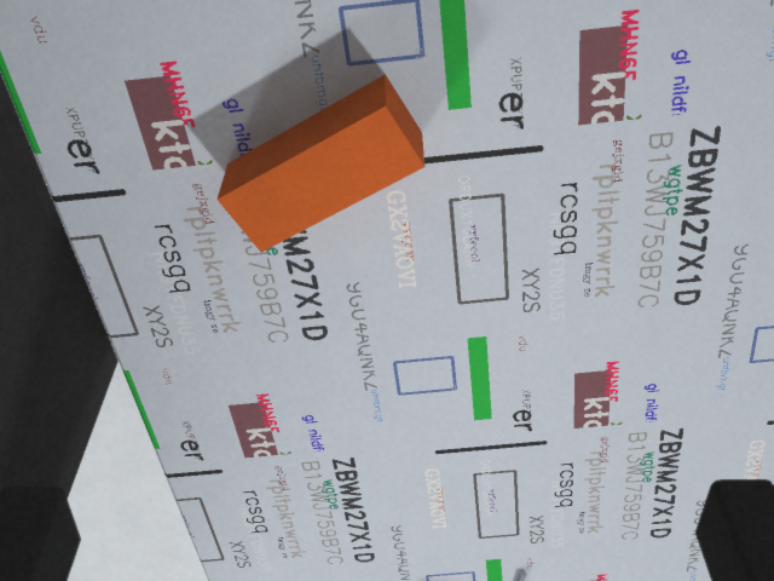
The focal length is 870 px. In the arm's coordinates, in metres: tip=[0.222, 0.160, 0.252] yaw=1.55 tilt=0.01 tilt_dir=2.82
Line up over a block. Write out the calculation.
Block: pixel (323, 165)
Spot straight below the gripper: (386, 27)
Offset right in the image ≈ -0.023 m
Offset up in the image ≈ -0.040 m
Image right, in the arm's axes = (cos(yaw), sin(yaw)) = (cos(1.55), sin(1.55)) = (0.021, 1.000)
Image up, in the arm's axes = (-sin(yaw), cos(yaw)) = (-1.000, 0.021)
Move = offset right * image right + offset up * image up = -0.023 * (0.021, 1.000) + (-0.040) * (-1.000, 0.021) = (0.040, -0.024) m
Goal = tip + move = (0.222, 0.160) + (0.040, -0.024) = (0.262, 0.136) m
Length of the move = sqrt(0.040^2 + (-0.024)^2) = 0.047 m
Lined up already (within 0.02 m)? 0.047 >= 0.02, so no
